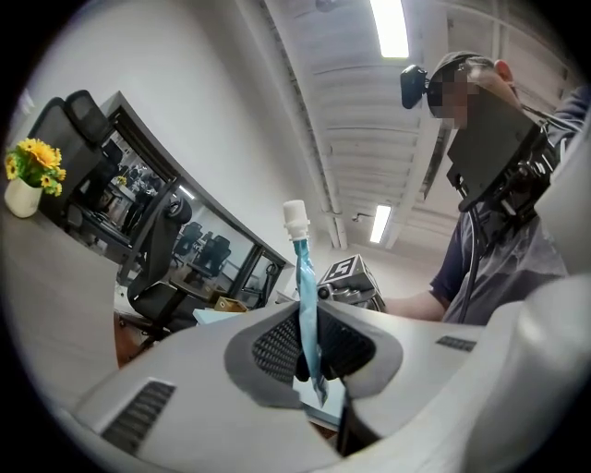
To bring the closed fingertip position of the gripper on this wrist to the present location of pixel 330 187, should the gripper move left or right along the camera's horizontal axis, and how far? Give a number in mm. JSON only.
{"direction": "right", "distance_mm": 305}

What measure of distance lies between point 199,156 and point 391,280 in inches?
155.93

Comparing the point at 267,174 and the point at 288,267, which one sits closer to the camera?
the point at 267,174

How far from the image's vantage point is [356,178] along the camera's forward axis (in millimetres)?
2249

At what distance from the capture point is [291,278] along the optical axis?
2.910 m

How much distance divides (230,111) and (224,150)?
16.87 inches

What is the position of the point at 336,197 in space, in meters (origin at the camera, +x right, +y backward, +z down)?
(0.434, -2.080, -0.505)

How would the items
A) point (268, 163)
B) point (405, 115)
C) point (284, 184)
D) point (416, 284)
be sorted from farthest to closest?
point (416, 284) > point (284, 184) > point (268, 163) > point (405, 115)

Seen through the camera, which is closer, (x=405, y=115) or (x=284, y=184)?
(x=405, y=115)

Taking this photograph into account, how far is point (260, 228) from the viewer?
1.876 meters

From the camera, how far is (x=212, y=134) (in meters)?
0.998

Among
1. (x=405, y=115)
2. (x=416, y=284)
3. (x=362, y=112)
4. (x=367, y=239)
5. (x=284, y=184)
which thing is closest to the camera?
(x=405, y=115)

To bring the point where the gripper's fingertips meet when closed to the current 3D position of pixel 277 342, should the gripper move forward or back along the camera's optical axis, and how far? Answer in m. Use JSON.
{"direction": "back", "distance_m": 0.036}

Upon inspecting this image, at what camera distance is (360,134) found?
5.093 feet

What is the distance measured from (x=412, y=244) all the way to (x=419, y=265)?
58.0 centimetres

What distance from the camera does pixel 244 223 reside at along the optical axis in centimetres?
160.2

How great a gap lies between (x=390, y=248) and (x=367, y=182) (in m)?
1.879

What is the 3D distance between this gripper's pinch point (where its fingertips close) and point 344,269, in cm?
12.8

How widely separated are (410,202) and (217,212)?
2.673 meters

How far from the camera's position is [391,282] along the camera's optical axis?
2885 mm

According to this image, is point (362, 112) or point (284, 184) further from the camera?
point (284, 184)

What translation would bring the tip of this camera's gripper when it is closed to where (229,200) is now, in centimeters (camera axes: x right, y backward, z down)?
(-85.1, -124.7, -37.7)

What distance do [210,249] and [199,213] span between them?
20.06 inches

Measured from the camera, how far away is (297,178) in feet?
7.820

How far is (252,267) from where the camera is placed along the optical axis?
221.4cm

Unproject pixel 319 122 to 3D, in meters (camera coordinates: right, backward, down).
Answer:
(0.114, -1.167, -1.061)

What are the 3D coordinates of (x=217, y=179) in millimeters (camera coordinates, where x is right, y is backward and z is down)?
(-892, -1182, -497)
